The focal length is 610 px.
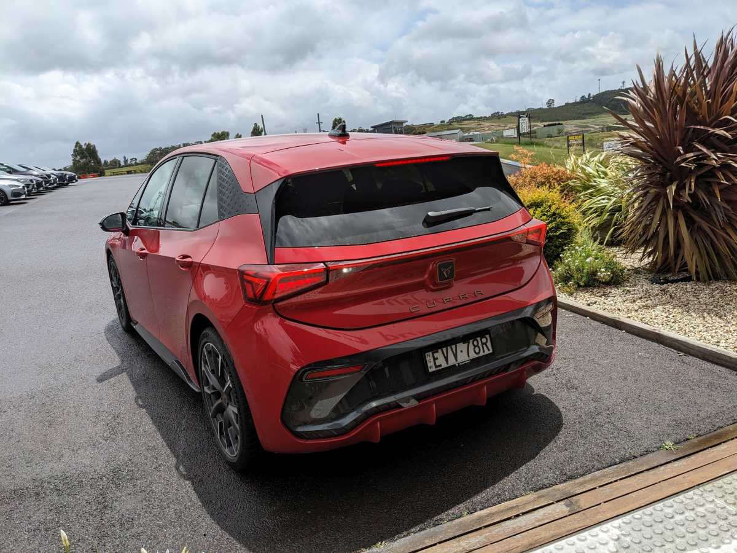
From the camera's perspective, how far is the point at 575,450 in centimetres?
347

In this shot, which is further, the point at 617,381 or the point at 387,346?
the point at 617,381

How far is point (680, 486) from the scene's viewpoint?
3027mm

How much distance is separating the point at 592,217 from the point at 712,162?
98.3 inches

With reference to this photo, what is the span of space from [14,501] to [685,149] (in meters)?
6.40

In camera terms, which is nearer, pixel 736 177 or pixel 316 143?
pixel 316 143

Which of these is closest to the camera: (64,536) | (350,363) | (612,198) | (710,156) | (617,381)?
(64,536)

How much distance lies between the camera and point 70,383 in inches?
201

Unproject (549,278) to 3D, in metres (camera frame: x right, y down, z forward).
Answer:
(1.06, 0.01, 3.58)

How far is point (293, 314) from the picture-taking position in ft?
9.39

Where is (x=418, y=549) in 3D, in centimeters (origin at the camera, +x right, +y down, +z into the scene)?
(23, 123, 277)

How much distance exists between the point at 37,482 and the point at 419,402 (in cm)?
235

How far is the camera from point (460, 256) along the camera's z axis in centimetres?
314

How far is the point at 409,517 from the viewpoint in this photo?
3018 mm

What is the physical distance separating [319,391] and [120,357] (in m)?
3.42

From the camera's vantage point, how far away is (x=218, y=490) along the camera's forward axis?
11.2 feet

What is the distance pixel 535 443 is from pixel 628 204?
4360 mm

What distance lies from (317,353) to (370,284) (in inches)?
16.0

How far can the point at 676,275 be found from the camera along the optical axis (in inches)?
249

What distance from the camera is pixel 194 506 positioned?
3.27m

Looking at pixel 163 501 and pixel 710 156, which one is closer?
pixel 163 501

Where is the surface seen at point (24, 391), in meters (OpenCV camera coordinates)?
(-2.79, 0.93, 4.98)

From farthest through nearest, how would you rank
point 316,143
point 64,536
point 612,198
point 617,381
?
point 612,198 → point 617,381 → point 316,143 → point 64,536
